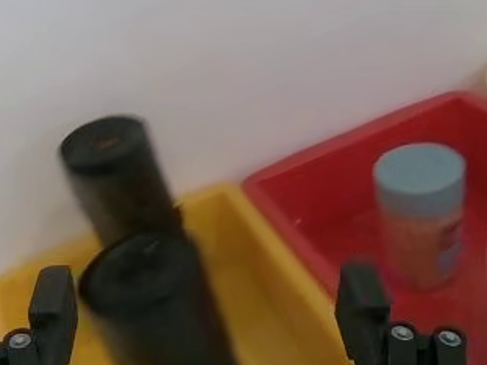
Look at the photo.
The estimated width of the blue-grey-lidded jar located at [417, 175] is 4.6 centimeters.
Based on the photo, the length of the blue-grey-lidded jar located at [417, 175] is estimated at 9.4 centimeters.
